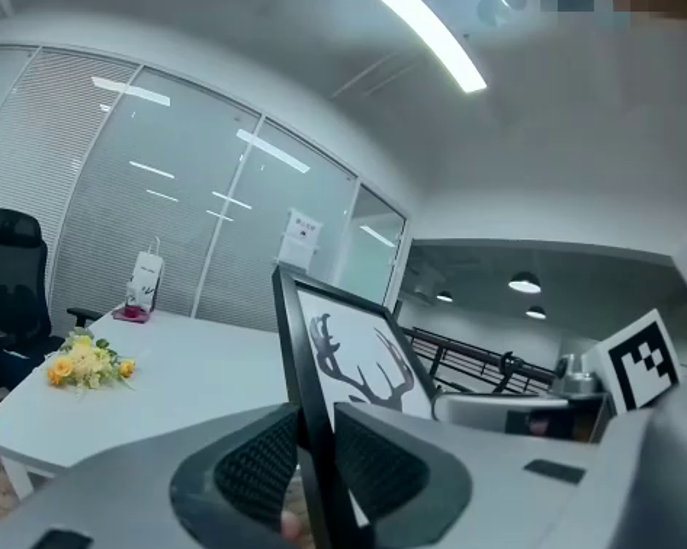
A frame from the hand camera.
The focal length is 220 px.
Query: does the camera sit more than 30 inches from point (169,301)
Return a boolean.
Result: true
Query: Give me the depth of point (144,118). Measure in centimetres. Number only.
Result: 105.0
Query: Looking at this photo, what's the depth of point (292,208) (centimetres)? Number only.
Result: 184.6
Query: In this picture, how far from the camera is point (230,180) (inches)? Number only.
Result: 59.3
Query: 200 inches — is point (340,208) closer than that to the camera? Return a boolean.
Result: true
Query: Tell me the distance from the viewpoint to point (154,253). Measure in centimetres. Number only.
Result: 120.7
